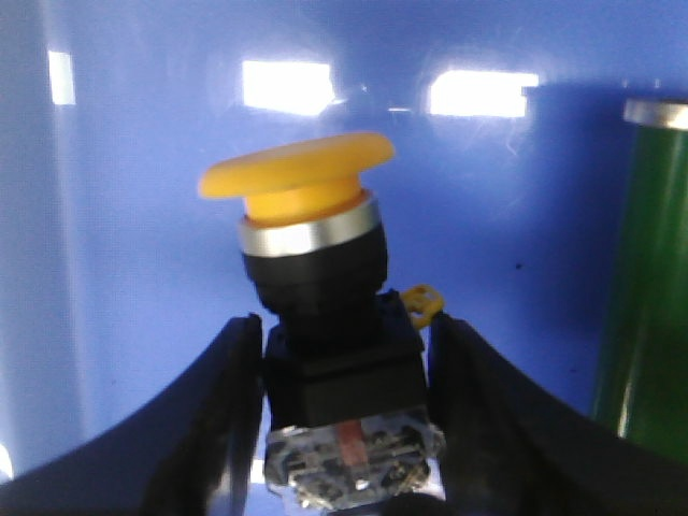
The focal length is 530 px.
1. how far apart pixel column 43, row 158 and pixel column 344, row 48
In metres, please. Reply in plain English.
Estimated: 0.109 meters.
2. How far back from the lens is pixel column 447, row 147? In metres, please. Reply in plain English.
The camera is 0.174 meters from pixel column 447, row 147.
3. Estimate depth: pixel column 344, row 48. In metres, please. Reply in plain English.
It's about 0.170 meters away.
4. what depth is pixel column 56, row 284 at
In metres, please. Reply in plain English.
Depth: 0.193 meters.
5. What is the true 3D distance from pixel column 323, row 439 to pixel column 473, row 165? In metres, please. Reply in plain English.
It's about 0.104 meters.
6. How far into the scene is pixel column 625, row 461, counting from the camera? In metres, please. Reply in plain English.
0.067 meters or so.
